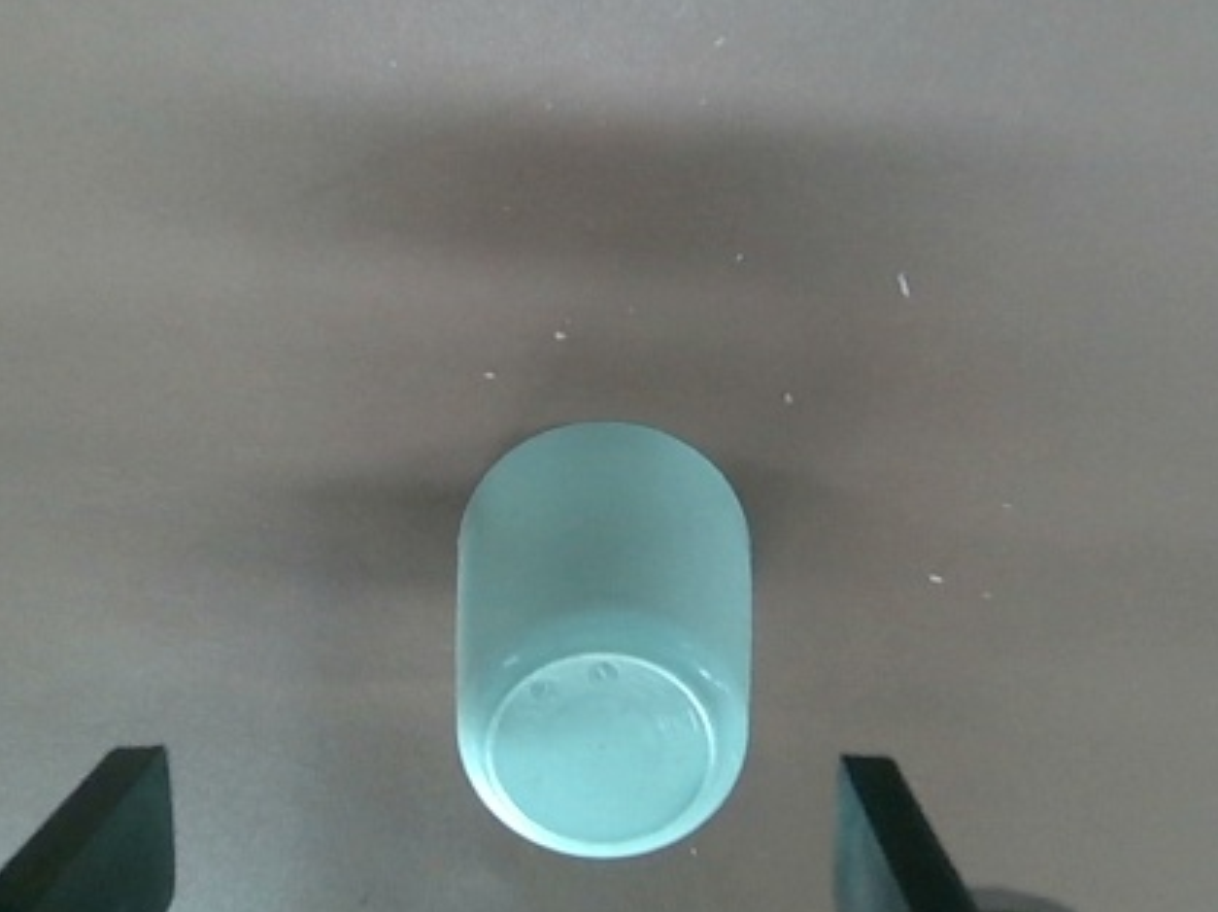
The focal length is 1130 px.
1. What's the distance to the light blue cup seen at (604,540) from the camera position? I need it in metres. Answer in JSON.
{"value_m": 0.237}
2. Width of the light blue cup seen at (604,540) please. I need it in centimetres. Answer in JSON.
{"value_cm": 6.1}
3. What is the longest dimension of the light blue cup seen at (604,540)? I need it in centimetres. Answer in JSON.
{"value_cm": 10.2}
